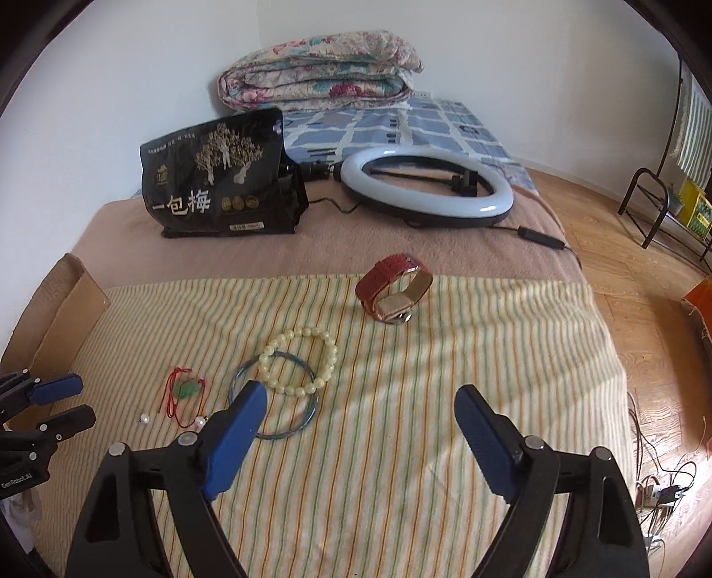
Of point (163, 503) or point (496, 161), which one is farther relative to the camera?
point (496, 161)

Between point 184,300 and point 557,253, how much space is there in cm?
44.8

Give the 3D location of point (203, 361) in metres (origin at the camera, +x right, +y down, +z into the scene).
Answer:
(-0.133, 0.045, 0.206)

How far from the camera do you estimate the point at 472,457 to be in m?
0.15

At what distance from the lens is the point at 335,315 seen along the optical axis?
22.9 centimetres

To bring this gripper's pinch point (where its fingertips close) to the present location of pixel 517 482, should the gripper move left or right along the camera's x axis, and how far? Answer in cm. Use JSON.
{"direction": "right", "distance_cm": 4.3}

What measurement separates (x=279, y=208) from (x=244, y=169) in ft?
0.20

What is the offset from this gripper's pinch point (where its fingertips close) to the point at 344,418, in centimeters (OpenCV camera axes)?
(-1.0, 3.8, 4.6)

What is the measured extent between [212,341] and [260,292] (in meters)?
0.07

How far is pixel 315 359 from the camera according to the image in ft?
0.68

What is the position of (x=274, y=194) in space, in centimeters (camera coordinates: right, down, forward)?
(-8.8, -12.1, 26.2)

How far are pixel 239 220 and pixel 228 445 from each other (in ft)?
0.92

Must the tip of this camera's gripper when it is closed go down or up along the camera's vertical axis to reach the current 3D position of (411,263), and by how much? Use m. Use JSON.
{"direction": "up", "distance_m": 0.070}

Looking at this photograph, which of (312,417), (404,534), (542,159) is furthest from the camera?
(542,159)

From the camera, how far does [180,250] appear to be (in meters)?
0.31

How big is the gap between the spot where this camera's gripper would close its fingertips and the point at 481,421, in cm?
6.4

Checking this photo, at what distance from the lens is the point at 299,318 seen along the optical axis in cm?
22.8

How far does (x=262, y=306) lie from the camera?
0.24 m

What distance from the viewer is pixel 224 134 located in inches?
8.99

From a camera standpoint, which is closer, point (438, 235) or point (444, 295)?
point (444, 295)

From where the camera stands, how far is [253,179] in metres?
0.26

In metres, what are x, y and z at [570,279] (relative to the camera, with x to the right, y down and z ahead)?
(0.251, -0.035, 0.250)

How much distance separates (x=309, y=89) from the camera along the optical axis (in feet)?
2.39

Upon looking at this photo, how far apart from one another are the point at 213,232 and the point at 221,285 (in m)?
0.12

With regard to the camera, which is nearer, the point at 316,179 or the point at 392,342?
the point at 392,342

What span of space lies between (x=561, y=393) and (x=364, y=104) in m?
1.01

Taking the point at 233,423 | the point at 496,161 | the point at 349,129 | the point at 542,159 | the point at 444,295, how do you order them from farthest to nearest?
1. the point at 542,159
2. the point at 349,129
3. the point at 496,161
4. the point at 444,295
5. the point at 233,423
